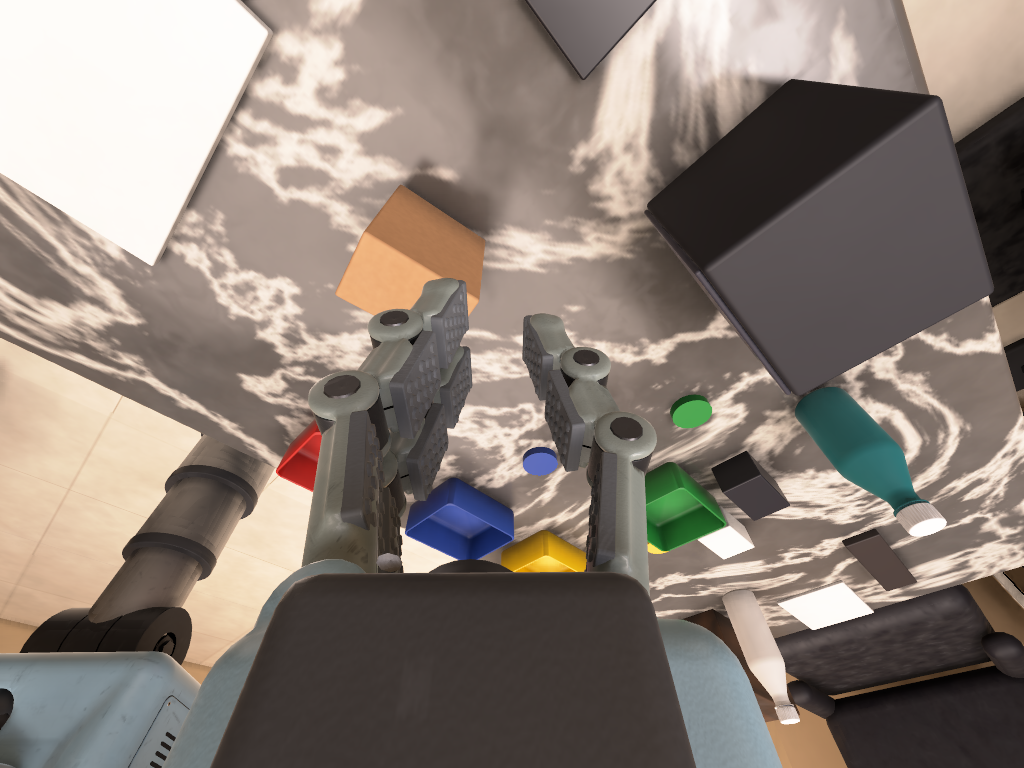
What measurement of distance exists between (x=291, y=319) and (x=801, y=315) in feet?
1.376

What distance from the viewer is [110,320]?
0.403m

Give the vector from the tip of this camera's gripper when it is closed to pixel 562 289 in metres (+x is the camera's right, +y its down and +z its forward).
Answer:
(0.052, -0.075, 0.243)

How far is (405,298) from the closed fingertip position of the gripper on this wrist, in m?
0.147

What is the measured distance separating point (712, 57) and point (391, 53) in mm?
216

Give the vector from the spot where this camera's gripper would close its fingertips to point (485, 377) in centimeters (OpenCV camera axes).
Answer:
(-2.3, 0.5, 30.7)

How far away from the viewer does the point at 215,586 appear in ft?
7.819

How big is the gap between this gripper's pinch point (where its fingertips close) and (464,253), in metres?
0.187

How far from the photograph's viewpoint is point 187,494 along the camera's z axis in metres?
0.673

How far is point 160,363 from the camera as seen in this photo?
17.13 inches

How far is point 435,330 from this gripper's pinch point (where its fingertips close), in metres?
0.030

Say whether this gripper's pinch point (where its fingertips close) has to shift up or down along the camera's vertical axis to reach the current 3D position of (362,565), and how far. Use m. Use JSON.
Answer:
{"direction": "down", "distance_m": 0.041}

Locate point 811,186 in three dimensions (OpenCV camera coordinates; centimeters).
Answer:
(15.4, -10.2, 21.5)

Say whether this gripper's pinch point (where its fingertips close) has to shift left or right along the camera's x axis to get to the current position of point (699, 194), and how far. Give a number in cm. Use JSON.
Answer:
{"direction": "right", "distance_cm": 13.5}

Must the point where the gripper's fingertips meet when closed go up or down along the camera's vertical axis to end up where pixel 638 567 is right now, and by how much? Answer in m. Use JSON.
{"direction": "down", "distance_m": 0.047}

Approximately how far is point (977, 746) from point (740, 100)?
2328mm

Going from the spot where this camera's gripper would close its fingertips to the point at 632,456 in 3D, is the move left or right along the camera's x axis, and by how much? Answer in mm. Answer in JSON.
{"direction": "right", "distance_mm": 33}

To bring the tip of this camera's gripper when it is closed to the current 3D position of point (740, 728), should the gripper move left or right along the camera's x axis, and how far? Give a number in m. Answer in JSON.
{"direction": "right", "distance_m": 0.030}

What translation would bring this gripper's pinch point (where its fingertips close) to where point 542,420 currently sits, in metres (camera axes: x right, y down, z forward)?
(0.042, 0.055, 0.348)

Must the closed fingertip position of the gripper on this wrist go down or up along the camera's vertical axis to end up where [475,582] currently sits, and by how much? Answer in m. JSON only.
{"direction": "down", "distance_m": 0.029}
